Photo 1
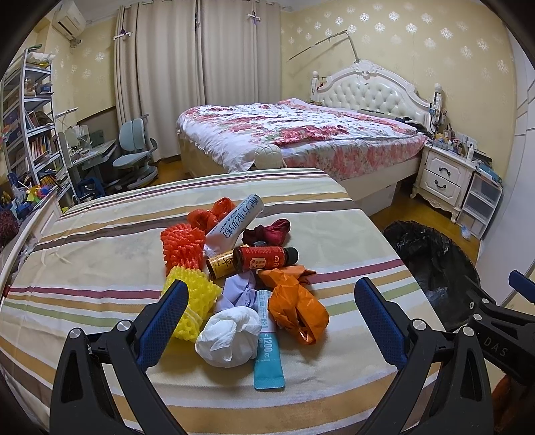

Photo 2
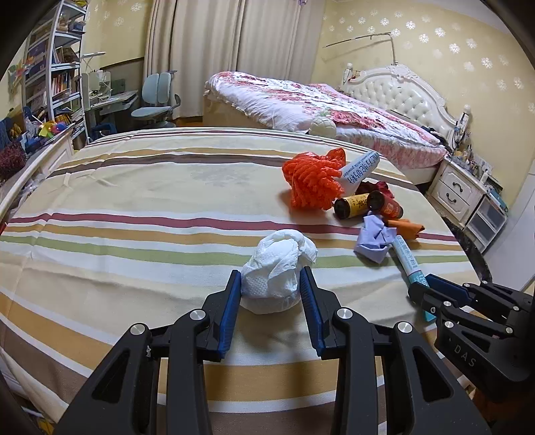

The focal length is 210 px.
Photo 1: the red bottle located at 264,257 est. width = 2 centimeters
